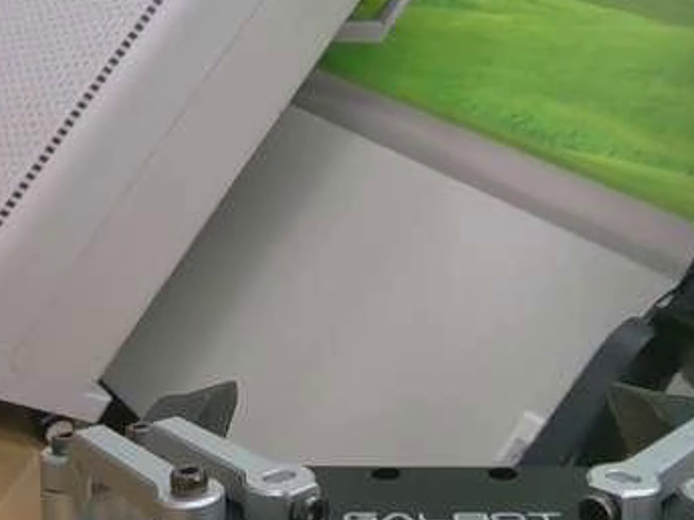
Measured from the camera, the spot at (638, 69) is 47.3 in away.
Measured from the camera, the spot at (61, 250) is 42.3 in away.
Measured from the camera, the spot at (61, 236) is 41.9 in away.
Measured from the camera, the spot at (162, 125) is 43.3 in away.
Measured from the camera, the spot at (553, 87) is 49.8 in away.
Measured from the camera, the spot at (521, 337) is 45.0 in away.
